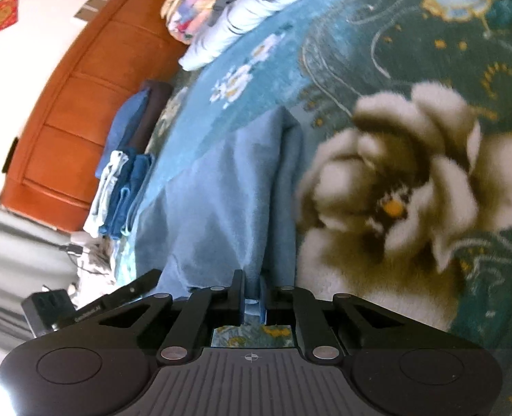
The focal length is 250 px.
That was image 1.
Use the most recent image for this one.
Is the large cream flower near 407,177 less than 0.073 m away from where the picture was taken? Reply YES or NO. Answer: NO
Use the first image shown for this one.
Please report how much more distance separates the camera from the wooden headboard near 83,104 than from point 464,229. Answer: 0.823 m
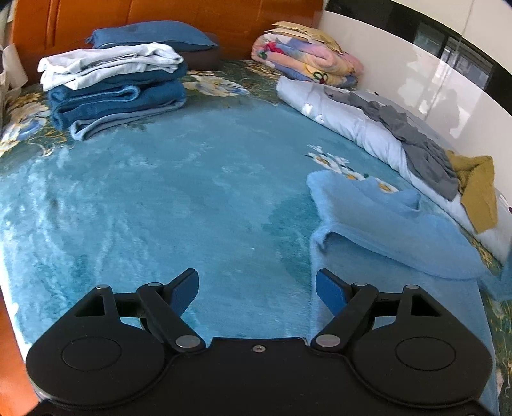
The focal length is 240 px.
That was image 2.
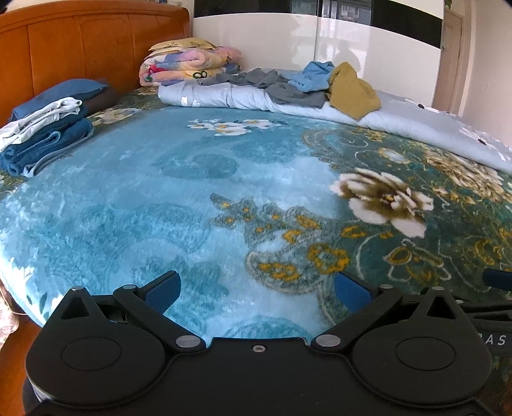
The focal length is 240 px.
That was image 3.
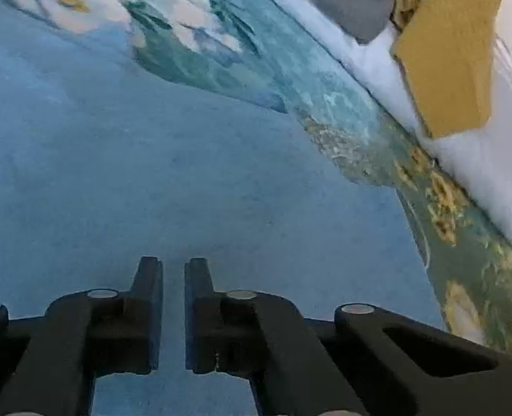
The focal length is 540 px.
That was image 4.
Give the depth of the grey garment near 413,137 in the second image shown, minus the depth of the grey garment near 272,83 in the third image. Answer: -0.155 m
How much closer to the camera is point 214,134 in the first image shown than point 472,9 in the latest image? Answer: 0.080 m
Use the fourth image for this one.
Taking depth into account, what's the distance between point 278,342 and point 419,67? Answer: 0.412 m
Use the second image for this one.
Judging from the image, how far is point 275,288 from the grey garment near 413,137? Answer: 0.494 m
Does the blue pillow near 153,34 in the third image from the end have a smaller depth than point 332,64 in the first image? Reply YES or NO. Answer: NO
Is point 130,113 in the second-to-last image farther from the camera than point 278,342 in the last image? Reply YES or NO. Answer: YES
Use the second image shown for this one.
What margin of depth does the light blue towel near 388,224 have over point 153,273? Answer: 0.142 m
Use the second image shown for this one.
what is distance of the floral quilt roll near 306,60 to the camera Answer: 0.904 m
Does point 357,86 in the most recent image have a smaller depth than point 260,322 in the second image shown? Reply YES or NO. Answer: NO
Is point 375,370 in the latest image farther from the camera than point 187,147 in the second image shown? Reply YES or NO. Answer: NO
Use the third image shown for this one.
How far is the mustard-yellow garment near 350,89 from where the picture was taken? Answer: 0.564 m
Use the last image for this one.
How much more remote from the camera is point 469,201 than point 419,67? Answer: 0.081 m
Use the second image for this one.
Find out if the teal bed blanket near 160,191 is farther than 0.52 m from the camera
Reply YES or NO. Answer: NO
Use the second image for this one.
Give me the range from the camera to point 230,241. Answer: 0.224 m
